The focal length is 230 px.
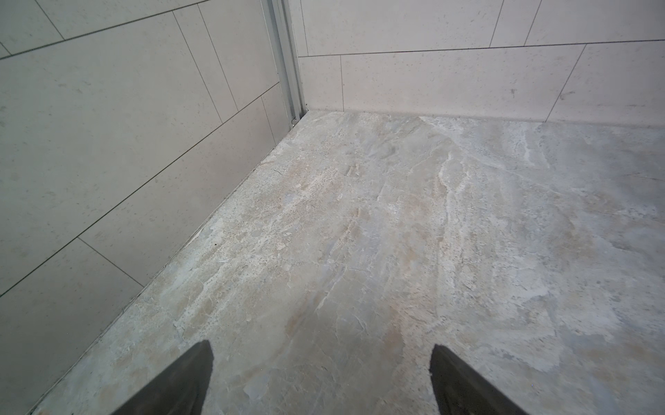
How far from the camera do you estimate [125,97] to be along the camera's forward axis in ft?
0.769

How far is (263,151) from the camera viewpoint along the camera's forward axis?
1.414 feet

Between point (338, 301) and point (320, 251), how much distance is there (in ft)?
0.162

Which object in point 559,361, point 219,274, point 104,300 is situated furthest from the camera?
point 104,300

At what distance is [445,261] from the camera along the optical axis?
7.67 inches

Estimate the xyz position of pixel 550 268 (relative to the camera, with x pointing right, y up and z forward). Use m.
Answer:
(0.178, -0.034, 0.179)

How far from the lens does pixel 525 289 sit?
0.564 feet

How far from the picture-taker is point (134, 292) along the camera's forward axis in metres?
0.276

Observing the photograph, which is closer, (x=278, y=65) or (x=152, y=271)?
(x=152, y=271)

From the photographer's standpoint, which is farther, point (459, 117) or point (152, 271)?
point (459, 117)

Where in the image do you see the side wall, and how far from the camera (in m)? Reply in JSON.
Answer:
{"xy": [107, 144], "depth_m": 0.229}

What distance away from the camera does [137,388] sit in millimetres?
167

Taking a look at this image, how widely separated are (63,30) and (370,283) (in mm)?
317

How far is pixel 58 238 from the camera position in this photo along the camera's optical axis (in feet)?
0.686

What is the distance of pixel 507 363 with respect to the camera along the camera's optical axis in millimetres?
145

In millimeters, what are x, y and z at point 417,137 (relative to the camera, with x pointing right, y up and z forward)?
(132, 107, 320)

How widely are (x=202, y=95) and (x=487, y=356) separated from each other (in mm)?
388

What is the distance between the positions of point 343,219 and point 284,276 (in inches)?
3.16
